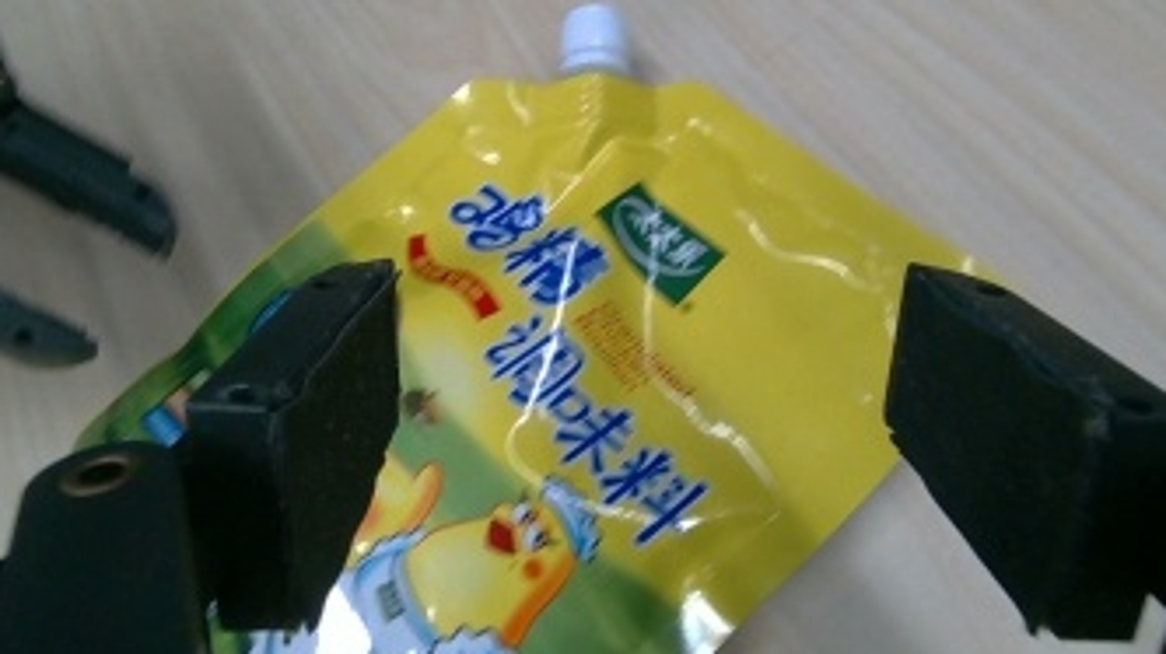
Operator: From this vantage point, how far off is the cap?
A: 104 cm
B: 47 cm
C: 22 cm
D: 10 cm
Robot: C
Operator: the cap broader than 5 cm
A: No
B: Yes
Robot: A
